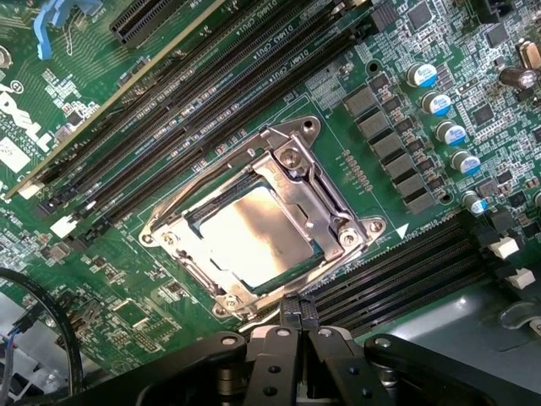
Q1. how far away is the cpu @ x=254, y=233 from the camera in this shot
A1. Approx. 15.0 centimetres.

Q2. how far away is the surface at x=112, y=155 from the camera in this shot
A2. Approx. 14.3 centimetres.

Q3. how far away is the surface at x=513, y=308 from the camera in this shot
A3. Approx. 15.0 centimetres.

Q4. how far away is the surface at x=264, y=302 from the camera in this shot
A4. Approx. 17.2 centimetres.

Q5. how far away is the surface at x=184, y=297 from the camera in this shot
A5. Approx. 18.0 centimetres.

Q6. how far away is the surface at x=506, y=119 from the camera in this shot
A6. Approx. 13.0 centimetres.

